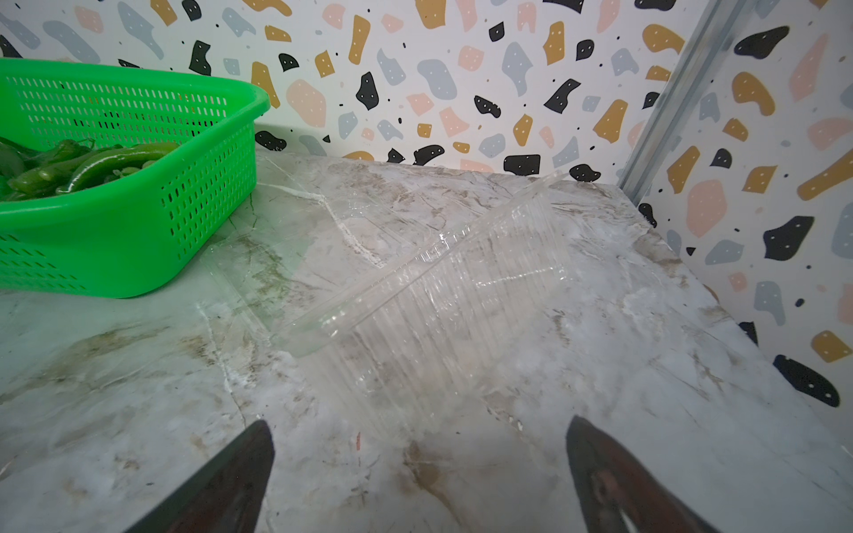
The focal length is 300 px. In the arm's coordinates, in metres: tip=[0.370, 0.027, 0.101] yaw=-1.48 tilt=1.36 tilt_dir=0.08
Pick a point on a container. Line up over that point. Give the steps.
Container: at (312, 287)
Spot straight below the gripper: (407, 519)
Gap right in the image ≈ -0.088 m
Gap up in the image ≈ 0.146 m
Image right, in the arm's axes = (cos(yaw), sin(yaw)) = (cos(-1.48), sin(-1.48)) = (0.091, -0.996)
Image up, in the arm's axes = (-sin(yaw), cos(yaw)) = (0.996, 0.091)
Move = gap right × image right + gap up × image up = -0.088 × (0.091, -0.996) + 0.146 × (0.996, 0.091) = (0.137, 0.101) m
Target = tip + move = (0.370, 0.027) + (0.137, 0.101) = (0.507, 0.128) m
Distance to move = √(0.137² + 0.101²) = 0.170 m
Already lined up (within 0.02 m)? 0.170 ≥ 0.02, so no
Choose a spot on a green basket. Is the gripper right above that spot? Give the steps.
Green basket: at (111, 239)
Spot straight below the gripper: (407, 519)
Gap right in the image ≈ -0.201 m
Gap up in the image ≈ 0.116 m
Image right, in the arm's axes = (cos(yaw), sin(yaw)) = (cos(-1.48), sin(-1.48)) = (0.091, -0.996)
Image up, in the arm's axes = (-sin(yaw), cos(yaw)) = (0.996, 0.091)
Move = gap right × image right + gap up × image up = -0.201 × (0.091, -0.996) + 0.116 × (0.996, 0.091) = (0.097, 0.211) m
Target = tip + move = (0.370, 0.027) + (0.097, 0.211) = (0.467, 0.238) m
Distance to move = √(0.097² + 0.211²) = 0.232 m
Lined up (within 0.02 m)? 0.232 ≥ 0.02, so no
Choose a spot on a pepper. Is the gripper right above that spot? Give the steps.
Pepper: at (113, 160)
Spot straight below the gripper: (407, 519)
Gap right in the image ≈ -0.289 m
Gap up in the image ≈ 0.229 m
Image right, in the arm's axes = (cos(yaw), sin(yaw)) = (cos(-1.48), sin(-1.48)) = (0.091, -0.996)
Image up, in the arm's axes = (-sin(yaw), cos(yaw)) = (0.996, 0.091)
Move = gap right × image right + gap up × image up = -0.289 × (0.091, -0.996) + 0.229 × (0.996, 0.091) = (0.202, 0.309) m
Target = tip + move = (0.370, 0.027) + (0.202, 0.309) = (0.572, 0.336) m
Distance to move = √(0.202² + 0.309²) = 0.369 m
Lined up (within 0.02 m)? 0.369 ≥ 0.02, so no
